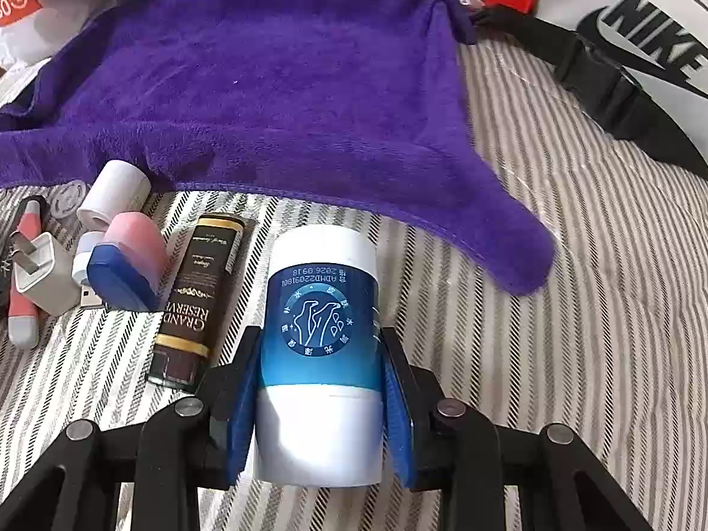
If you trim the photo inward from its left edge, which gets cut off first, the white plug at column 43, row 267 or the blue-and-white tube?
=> the white plug
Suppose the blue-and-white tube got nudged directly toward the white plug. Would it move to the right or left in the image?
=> left
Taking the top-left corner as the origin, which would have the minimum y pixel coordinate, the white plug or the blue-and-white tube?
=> the white plug
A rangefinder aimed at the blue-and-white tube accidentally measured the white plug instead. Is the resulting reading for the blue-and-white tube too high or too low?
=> too high
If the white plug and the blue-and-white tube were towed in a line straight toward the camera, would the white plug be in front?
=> no
